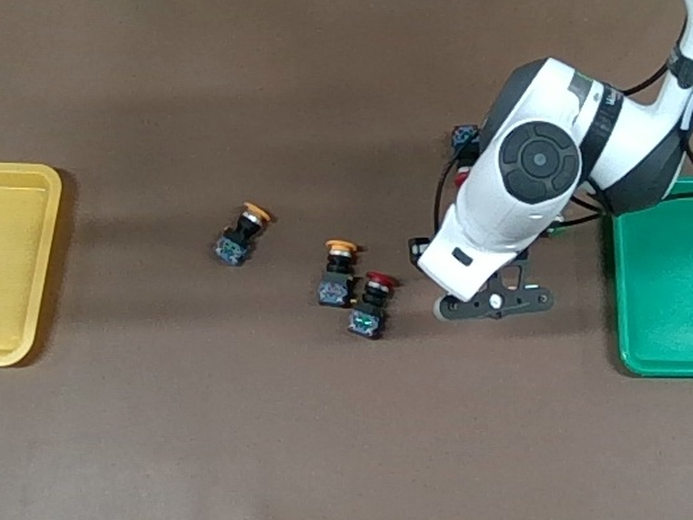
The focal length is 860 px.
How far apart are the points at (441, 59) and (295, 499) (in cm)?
60.7
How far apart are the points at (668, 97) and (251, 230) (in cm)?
55.1
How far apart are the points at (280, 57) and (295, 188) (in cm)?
19.9
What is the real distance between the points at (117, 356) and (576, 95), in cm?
65.0
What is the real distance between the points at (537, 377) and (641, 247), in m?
0.217
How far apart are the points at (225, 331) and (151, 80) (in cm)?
37.6
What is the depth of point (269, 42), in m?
1.214
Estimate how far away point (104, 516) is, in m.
0.999
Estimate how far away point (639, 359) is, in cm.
103.4
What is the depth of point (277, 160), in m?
1.147
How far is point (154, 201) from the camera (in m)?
1.134
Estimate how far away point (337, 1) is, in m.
1.231
